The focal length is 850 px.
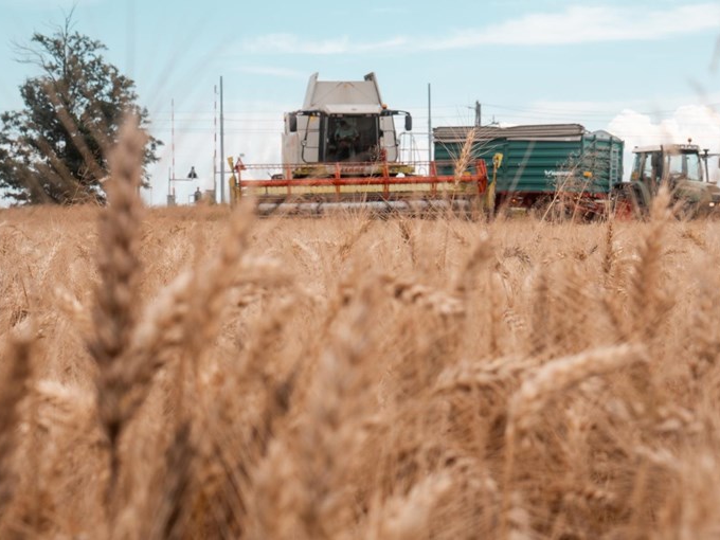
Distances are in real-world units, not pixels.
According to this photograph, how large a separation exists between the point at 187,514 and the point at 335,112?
15988 millimetres

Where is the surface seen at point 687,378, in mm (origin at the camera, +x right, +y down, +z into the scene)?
(553, 183, 1421)

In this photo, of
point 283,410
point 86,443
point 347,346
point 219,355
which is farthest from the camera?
point 219,355

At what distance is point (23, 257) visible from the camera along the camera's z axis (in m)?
4.14

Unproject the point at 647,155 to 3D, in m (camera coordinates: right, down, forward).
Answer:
(7.24, -2.89, 21.22)

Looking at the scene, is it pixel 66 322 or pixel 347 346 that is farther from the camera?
pixel 66 322

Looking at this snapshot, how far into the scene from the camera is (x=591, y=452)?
140 cm

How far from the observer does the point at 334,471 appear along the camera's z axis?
27.0 inches

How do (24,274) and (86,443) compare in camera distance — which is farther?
(24,274)

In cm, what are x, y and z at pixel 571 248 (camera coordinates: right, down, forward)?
(82, -8, 327)

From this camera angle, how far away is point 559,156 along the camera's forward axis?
24066 mm

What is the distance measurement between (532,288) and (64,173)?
1304mm

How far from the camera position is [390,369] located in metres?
1.61

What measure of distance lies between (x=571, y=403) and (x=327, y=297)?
2.96ft

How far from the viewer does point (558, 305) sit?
1554 mm

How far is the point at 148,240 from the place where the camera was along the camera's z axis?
340 cm

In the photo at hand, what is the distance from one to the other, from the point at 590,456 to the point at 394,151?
1631 cm

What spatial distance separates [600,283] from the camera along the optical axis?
111 inches

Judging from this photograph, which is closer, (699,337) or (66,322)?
(699,337)

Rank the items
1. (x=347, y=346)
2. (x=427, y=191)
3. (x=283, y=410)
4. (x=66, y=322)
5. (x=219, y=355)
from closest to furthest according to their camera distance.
(x=347, y=346) → (x=283, y=410) → (x=219, y=355) → (x=66, y=322) → (x=427, y=191)

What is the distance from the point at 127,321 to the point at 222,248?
0.38ft

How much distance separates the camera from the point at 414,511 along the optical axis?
2.56 ft

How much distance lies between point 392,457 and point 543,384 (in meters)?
0.26
